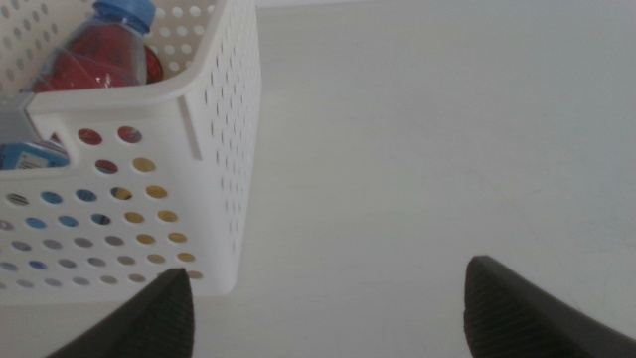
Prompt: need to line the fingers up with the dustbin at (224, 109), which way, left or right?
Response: left

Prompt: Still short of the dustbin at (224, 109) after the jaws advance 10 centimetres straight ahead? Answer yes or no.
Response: yes

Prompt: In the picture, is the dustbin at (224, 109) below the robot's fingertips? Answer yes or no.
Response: no

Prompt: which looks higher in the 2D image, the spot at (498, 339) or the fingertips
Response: the fingertips

